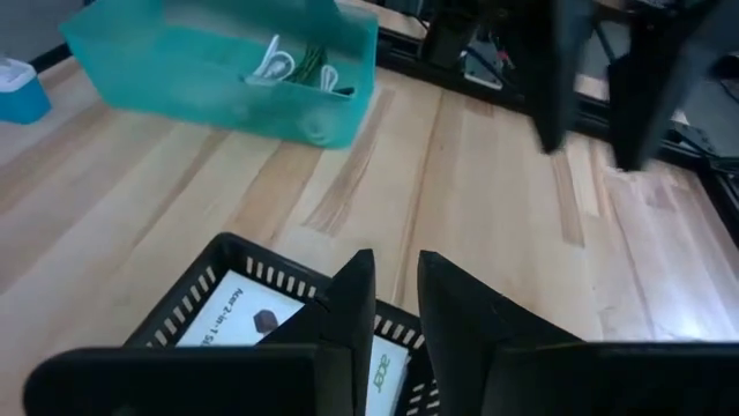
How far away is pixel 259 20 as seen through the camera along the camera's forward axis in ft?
1.484

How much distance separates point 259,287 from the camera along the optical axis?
0.724 ft

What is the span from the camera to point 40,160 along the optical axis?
288 mm

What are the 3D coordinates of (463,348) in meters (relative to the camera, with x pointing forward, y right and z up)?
(0.072, 0.019, -0.028)

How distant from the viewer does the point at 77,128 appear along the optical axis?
317mm

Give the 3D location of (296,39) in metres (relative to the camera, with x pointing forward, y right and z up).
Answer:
(0.460, -0.088, 0.203)

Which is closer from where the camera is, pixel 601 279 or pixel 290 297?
pixel 290 297

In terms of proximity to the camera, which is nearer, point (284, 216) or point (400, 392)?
point (400, 392)

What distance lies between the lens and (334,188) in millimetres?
334

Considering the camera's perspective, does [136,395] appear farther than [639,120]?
No

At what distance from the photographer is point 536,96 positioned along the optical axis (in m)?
0.152

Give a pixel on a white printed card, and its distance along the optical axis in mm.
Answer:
(249, 318), 208 mm

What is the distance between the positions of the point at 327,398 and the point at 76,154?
35.6 cm

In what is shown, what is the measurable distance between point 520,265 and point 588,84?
15.78 inches

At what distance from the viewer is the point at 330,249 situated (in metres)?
0.293

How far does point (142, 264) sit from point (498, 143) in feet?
1.209

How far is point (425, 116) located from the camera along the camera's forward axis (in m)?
0.438

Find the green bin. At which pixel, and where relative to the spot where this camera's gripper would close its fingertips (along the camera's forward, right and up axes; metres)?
[335, 94], offset (0.210, -0.038, 0.113)

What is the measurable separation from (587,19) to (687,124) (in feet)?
1.723
